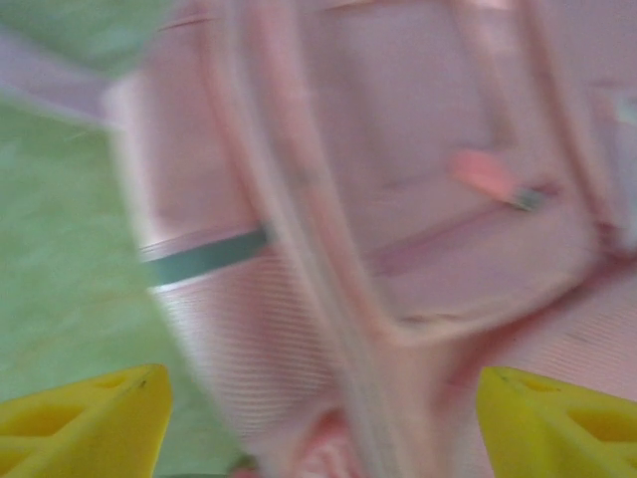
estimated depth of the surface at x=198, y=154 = 14 centimetres
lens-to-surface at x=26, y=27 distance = 18 centimetres
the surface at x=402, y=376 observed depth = 16 centimetres
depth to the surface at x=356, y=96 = 16 centimetres
